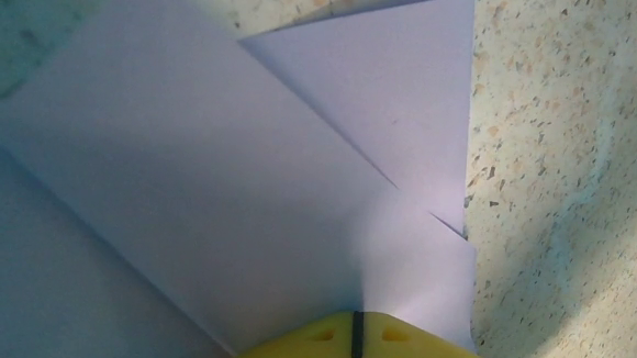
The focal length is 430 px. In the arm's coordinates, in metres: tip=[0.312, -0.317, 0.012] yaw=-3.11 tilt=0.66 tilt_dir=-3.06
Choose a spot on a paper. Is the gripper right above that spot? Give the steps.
Paper: at (220, 191)
Where the gripper would land: (351, 330)
Error right in the image ~ -0.024 m
Error up in the image ~ 0.043 m
Image right, in the arm's axes = (cos(yaw), sin(yaw)) = (cos(-3.11), sin(-3.11)) = (-1.000, -0.032)
Image up, in the arm's axes = (-sin(yaw), cos(yaw)) = (0.032, -1.000)
Move = error right * image right + error up * image up = -0.024 * (-1.000, -0.032) + 0.043 * (0.032, -1.000) = (0.025, -0.042) m
Target = tip + move = (0.312, -0.317) + (0.025, -0.042) = (0.337, -0.359) m
Distance to move = sqrt(0.025**2 + (-0.042)**2) = 0.049 m
Lined up (within 0.02 m)? 0.049 >= 0.02, so no
